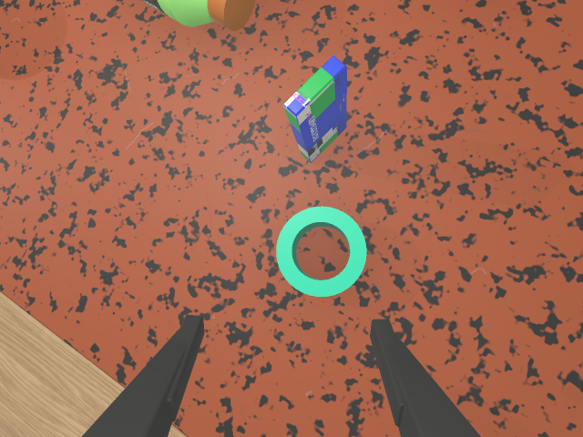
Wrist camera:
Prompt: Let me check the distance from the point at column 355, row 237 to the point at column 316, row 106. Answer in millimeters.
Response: 73

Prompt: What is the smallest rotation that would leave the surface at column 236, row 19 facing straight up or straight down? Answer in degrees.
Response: 90

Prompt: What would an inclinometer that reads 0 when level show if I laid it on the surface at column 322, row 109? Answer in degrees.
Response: 90

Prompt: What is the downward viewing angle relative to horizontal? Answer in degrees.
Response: 78

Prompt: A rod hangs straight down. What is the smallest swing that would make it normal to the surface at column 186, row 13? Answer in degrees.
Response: 86

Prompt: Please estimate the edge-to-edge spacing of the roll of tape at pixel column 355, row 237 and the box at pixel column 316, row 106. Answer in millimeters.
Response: 31

